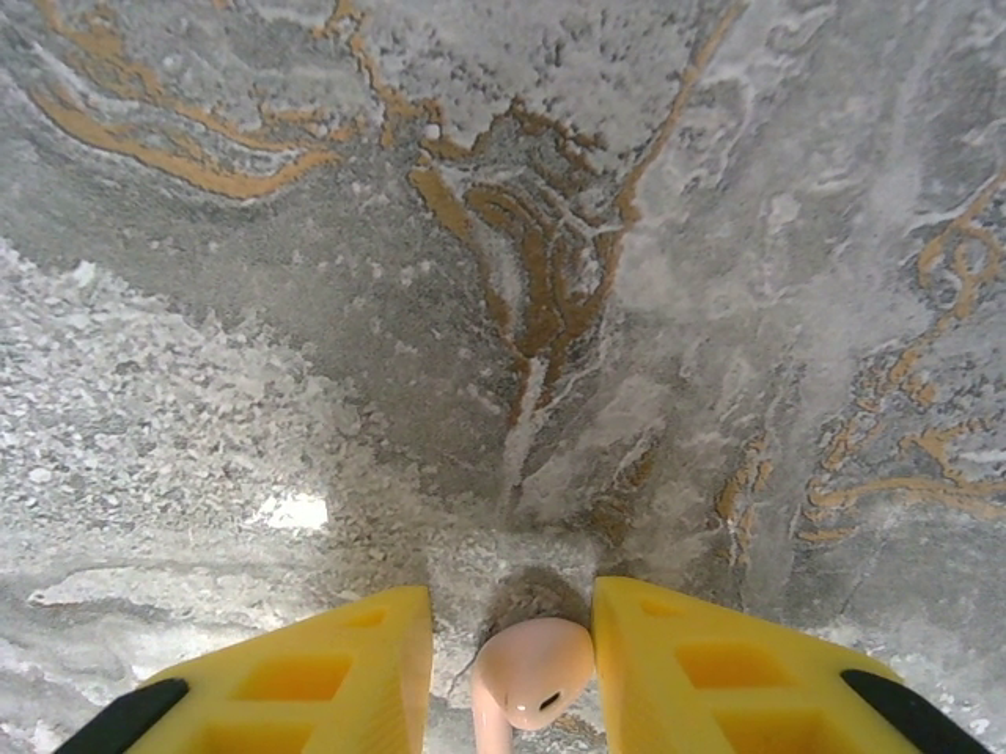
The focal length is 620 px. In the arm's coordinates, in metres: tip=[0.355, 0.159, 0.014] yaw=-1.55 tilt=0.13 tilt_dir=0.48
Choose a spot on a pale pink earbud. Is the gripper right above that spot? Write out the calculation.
Pale pink earbud: pixel (535, 673)
Where the gripper would land: (512, 609)
Error right in the image ≈ 0.004 m
Error up in the image ≈ -0.006 m
Image right, in the arm's axes = (cos(yaw), sin(yaw)) = (cos(-1.55), sin(-1.55)) = (0.021, -1.000)
Image up, in the arm's axes = (-sin(yaw), cos(yaw)) = (1.000, 0.021)
Move = error right * image right + error up * image up = 0.004 * (0.021, -1.000) + (-0.006) * (1.000, 0.021) = (-0.006, -0.004) m
Target = tip + move = (0.355, 0.159) + (-0.006, -0.004) = (0.349, 0.155) m
Length of the move = sqrt((-0.006)^2 + (-0.004)^2) = 0.007 m
Lined up (within 0.02 m)? 0.007 < 0.02, so yes
